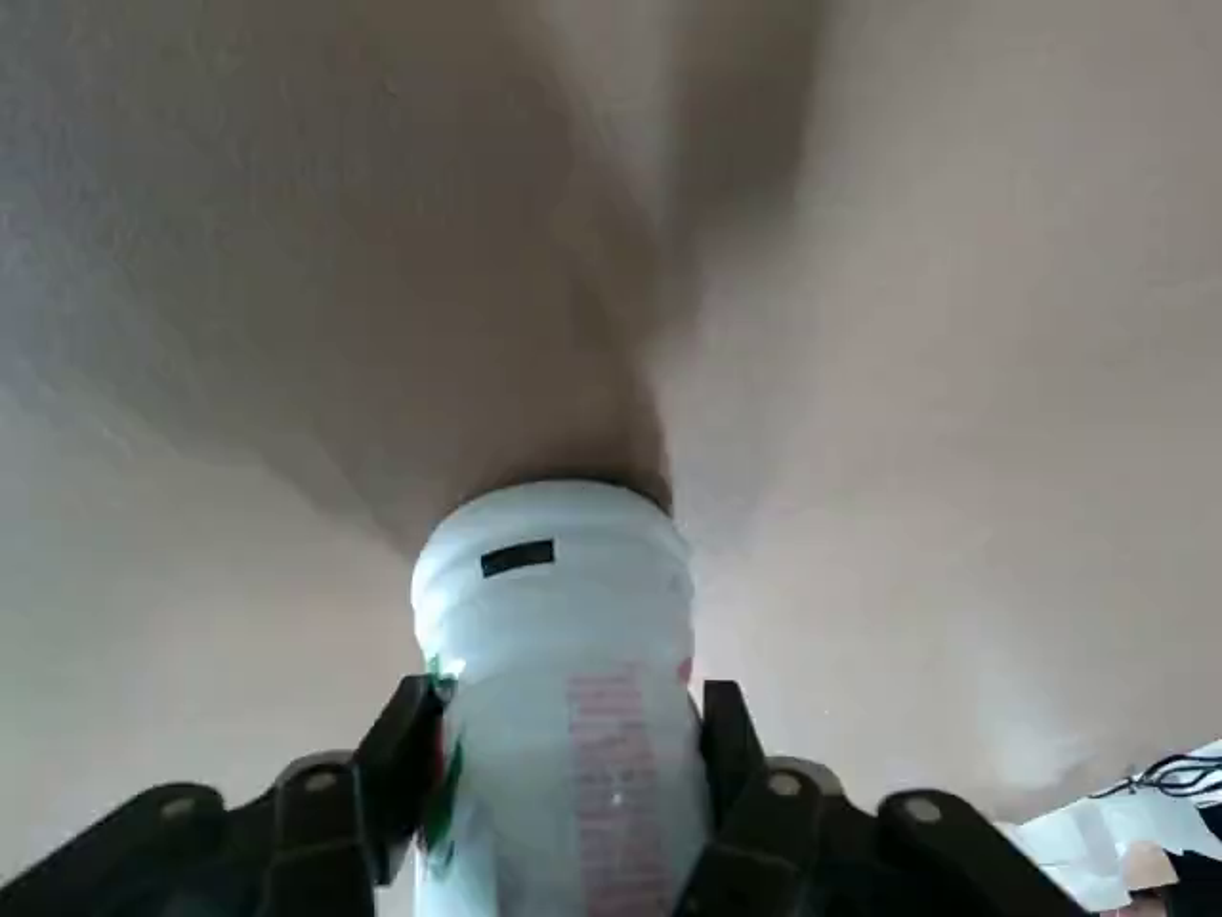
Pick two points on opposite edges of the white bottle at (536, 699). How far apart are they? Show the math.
Physical size ≈ 4.3 cm
Edge pixels: (452, 700), (687, 698)
Apparent size = √((687 − 452)² + (700 − 698)²) = 235 px
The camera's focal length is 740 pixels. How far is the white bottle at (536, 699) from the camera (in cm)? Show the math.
Distance = focal length × physical size / apparent size = 740 × 4.3 / 235 = 13.5 cm
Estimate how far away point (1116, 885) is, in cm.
83.7
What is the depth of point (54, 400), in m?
0.114
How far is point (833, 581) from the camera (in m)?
0.213
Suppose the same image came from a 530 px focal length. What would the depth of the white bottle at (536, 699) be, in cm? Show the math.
Distance = focal length × physical size / apparent size = 530 × 4.3 / 235 = 9.7 cm
